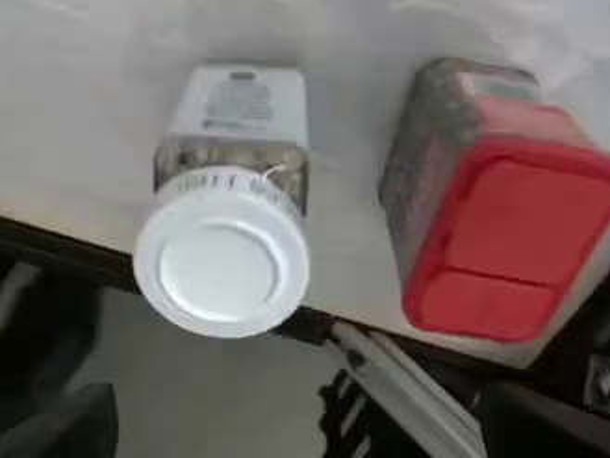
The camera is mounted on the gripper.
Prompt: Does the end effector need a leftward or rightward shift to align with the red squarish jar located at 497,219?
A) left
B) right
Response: B

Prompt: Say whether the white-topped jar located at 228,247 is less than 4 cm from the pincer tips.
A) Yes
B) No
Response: B

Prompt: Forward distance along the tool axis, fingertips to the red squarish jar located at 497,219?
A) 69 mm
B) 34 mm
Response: A

